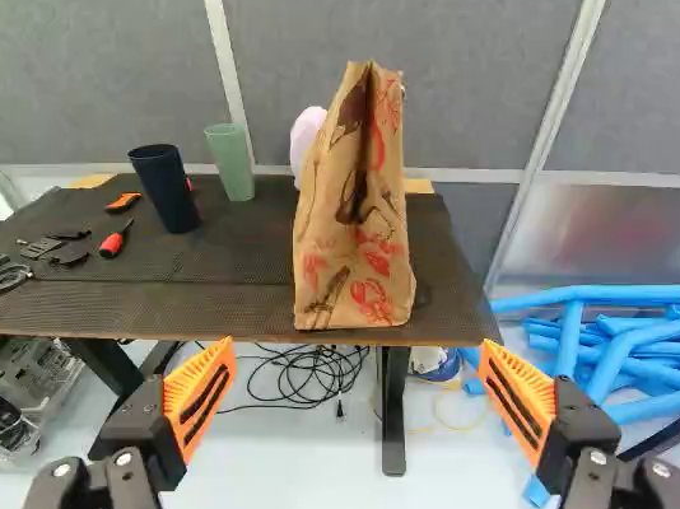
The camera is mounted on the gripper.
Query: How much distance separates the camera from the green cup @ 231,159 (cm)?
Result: 70.8 cm
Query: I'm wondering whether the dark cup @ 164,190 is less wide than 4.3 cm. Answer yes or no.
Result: no
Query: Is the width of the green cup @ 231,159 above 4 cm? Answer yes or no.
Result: yes
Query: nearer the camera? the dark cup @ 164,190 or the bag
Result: the bag
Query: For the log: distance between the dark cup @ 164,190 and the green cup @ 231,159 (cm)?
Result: 17.2 cm
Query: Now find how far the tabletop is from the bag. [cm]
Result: 49.7 cm
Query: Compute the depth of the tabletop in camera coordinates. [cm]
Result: 52.5 cm
